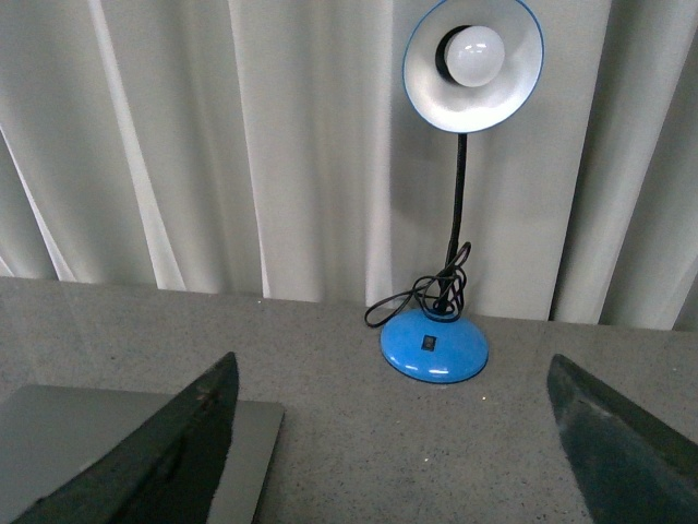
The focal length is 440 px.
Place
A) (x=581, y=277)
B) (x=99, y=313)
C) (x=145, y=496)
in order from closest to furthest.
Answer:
(x=145, y=496) → (x=581, y=277) → (x=99, y=313)

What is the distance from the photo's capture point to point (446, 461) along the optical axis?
430 mm

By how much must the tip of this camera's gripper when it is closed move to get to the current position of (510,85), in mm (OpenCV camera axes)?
(134, -182, 279)

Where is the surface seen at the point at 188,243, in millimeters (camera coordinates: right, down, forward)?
(-242, -35, 650)

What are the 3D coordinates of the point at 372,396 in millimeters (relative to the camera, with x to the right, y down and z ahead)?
(27, 151, 505)

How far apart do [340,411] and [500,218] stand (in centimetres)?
31.6

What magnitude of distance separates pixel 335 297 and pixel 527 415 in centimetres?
33.0

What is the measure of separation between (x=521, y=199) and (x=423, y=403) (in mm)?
280

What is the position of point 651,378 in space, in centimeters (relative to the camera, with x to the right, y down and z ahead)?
(37.4, 13.7, 53.2)

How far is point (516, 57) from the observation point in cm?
37.1

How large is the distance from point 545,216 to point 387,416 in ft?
1.045

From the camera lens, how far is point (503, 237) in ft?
1.906

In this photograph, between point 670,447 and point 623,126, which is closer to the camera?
point 670,447

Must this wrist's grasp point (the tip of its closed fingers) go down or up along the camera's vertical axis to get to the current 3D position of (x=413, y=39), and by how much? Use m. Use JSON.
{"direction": "up", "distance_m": 0.216}

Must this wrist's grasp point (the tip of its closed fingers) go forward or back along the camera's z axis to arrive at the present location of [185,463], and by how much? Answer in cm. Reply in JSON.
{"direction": "back", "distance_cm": 2.6}

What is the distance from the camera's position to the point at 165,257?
0.666m

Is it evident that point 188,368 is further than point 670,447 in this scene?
Yes

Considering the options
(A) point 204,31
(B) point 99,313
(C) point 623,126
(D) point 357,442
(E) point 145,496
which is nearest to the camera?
(E) point 145,496

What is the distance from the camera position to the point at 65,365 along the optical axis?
1.798 ft

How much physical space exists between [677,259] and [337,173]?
0.464m

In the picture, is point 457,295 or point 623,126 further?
point 457,295

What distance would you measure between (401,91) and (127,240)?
489 mm

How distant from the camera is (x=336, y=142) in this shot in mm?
580

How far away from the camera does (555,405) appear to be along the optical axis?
98mm

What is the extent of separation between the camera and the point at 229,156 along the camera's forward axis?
2.024 ft

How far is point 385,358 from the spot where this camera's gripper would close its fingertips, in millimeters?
474

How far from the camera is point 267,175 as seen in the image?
56.7 cm
